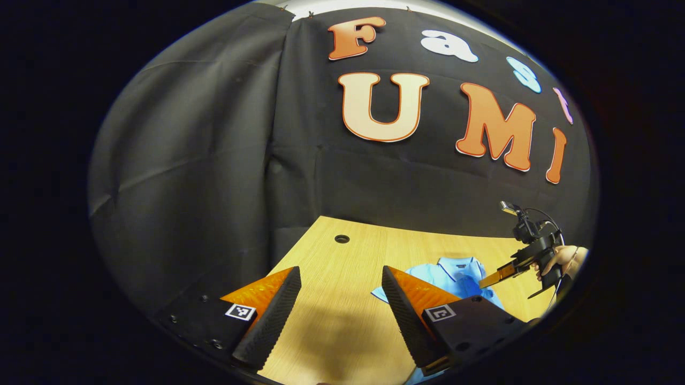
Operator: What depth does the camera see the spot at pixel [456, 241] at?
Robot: 23.4 in.
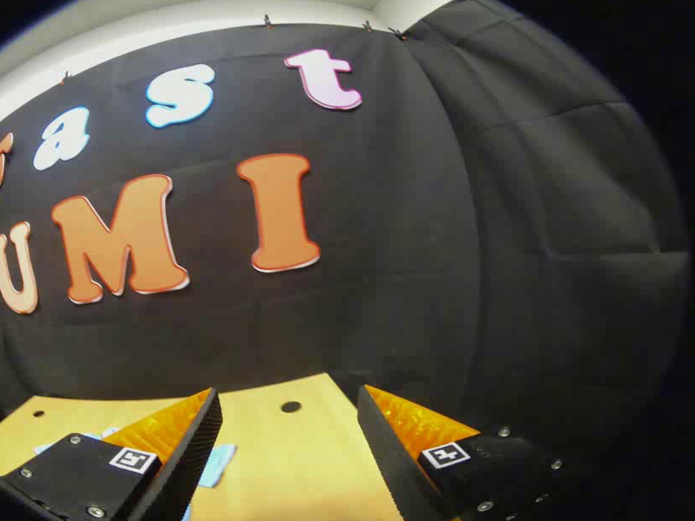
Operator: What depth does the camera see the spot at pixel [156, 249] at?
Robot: 19.3 in.
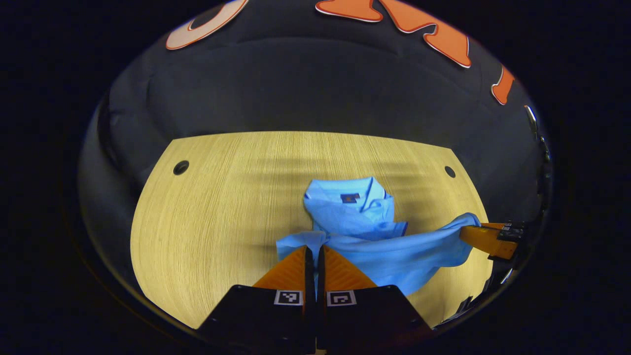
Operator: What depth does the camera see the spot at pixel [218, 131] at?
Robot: 15.6 in.
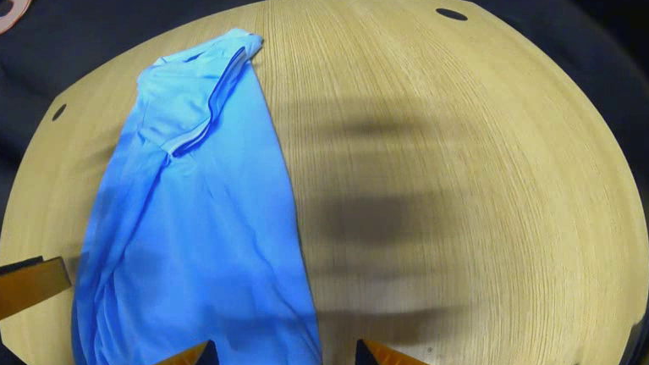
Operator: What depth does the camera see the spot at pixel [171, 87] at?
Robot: 10.6 in.
